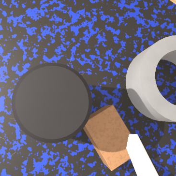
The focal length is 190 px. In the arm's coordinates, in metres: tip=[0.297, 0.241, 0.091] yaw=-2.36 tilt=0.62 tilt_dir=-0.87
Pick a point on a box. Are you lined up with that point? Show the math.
Box: pixel (109, 136)
Where the gripper would land if lowered vertically: (59, 134)
Offset right in the image ≈ 0.065 m
Offset up in the image ≈ -0.012 m
Image right, in the arm's axes = (cos(yaw), sin(yaw)) = (cos(-2.36), sin(-2.36)) = (-0.710, -0.704)
Image up, in the arm's axes = (-sin(yaw), cos(yaw)) = (0.704, -0.710)
Move = offset right × image right + offset up × image up = 0.065 × (-0.710, -0.704) + (-0.012) × (0.704, -0.710) = (-0.055, -0.037) m
Target = tip + move = (0.297, 0.241) + (-0.055, -0.037) = (0.242, 0.204) m
Distance to move = √((-0.055)² + (-0.037)²) = 0.066 m
Lined up (within 0.02 m)? 0.066 ≥ 0.02, so no
